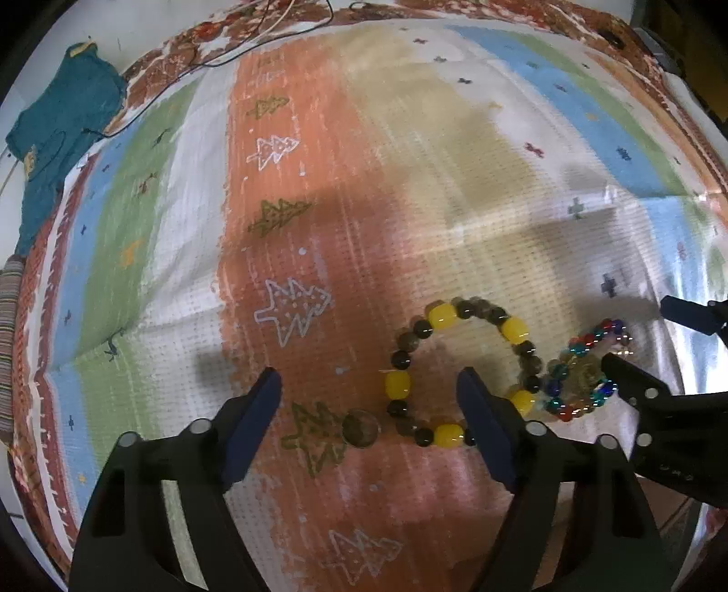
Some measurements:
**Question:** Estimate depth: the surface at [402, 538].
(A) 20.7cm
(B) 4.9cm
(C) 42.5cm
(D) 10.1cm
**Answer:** D

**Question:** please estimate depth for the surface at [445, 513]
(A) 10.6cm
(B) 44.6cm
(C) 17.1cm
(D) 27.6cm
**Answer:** A

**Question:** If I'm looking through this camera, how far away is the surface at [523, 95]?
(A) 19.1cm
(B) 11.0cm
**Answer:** A

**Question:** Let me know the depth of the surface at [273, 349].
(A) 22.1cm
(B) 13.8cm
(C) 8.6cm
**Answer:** B

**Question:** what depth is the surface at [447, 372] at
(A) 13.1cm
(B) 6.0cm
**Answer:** A

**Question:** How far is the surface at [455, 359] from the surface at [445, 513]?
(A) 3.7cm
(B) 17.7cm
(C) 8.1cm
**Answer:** C

